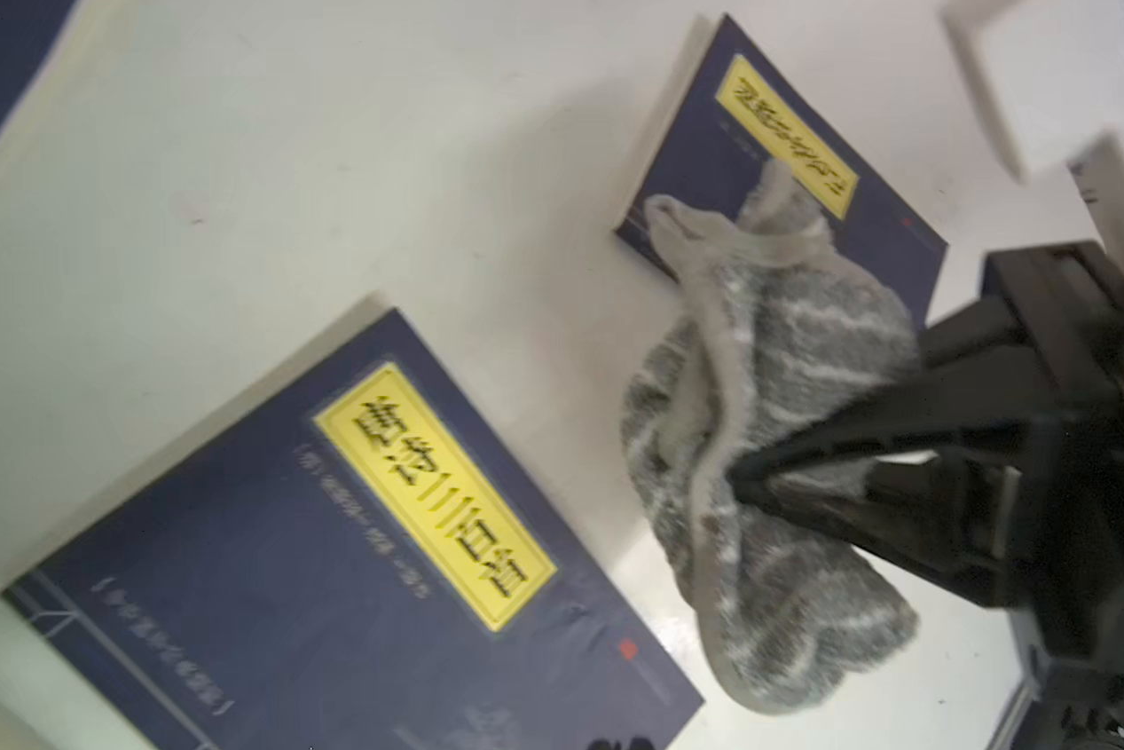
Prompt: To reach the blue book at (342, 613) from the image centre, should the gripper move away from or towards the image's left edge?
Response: towards

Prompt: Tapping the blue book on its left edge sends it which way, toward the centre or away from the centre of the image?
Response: toward the centre

